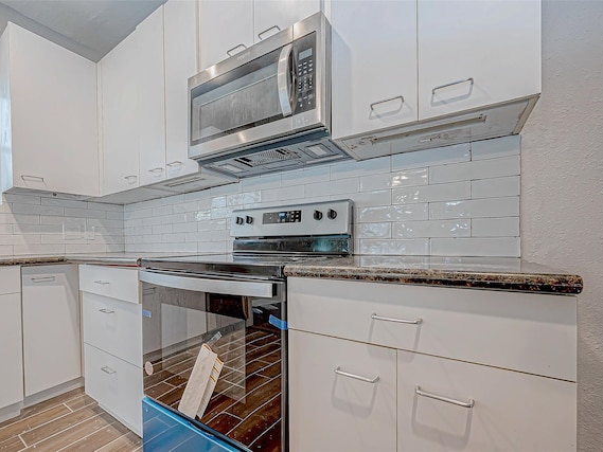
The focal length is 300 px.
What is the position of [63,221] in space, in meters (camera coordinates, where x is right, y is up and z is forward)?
(-1.86, 0.03, 2.28)

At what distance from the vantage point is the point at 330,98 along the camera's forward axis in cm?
122

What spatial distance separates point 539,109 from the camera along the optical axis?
1.14m

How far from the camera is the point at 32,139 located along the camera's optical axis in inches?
74.5

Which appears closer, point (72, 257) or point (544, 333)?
point (544, 333)

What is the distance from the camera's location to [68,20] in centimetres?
213

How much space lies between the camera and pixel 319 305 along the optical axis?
91cm

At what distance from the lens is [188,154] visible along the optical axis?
1601 millimetres

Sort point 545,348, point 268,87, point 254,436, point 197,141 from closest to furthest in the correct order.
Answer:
point 545,348 < point 254,436 < point 268,87 < point 197,141

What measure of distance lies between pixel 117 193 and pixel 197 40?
3.92 feet

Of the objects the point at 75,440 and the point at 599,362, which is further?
the point at 75,440

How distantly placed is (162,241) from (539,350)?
2.29m

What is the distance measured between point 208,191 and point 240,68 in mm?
885

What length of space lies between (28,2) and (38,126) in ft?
2.87

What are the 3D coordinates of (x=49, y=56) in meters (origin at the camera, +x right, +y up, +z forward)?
(-1.71, 1.14, 1.97)

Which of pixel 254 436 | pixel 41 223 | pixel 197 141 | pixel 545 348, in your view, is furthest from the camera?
pixel 41 223

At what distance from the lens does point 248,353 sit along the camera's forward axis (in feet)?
3.37

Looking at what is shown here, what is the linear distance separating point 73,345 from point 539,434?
236 centimetres

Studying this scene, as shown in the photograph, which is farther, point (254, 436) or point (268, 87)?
point (268, 87)

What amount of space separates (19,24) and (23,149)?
101 cm

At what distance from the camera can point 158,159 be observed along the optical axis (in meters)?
1.79

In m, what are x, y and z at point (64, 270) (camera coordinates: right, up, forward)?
(-1.52, -0.28, 1.88)

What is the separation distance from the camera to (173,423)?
3.96 ft
